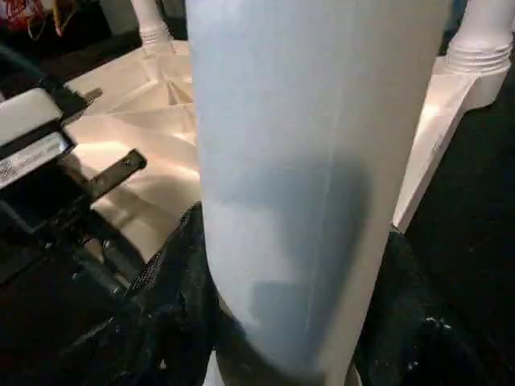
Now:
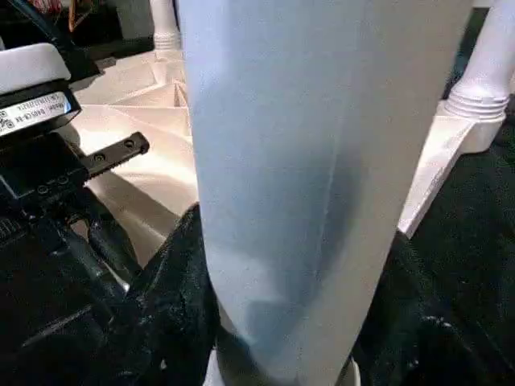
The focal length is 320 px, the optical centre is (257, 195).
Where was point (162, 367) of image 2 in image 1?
on the gripper
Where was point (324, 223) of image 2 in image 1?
moved
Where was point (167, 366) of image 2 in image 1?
on the gripper
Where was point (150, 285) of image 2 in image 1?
on the gripper
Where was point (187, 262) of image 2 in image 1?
on the gripper
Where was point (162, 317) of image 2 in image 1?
on the gripper
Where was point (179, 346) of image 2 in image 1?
on the gripper
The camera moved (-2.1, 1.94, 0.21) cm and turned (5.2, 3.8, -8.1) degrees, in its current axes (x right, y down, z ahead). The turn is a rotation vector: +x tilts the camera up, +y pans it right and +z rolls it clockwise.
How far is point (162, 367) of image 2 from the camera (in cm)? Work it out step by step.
Match in image 1: it moves with the camera, so can't triangulate
Depth by eye ≈ 5.6 cm
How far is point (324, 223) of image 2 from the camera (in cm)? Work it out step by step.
Match in image 1: it moved, so can't triangulate
Depth by eye ≈ 5.5 cm
